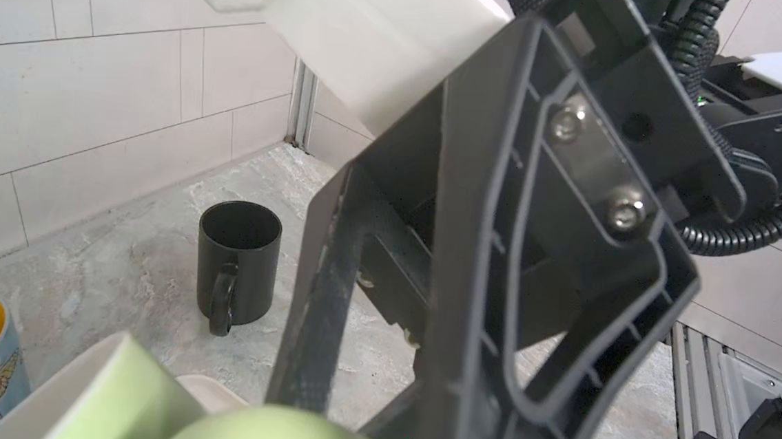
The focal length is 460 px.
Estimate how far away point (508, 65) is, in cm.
8.8
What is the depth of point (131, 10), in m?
0.527
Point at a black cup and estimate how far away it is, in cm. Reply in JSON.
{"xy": [237, 227], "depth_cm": 50.3}
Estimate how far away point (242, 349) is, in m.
0.475
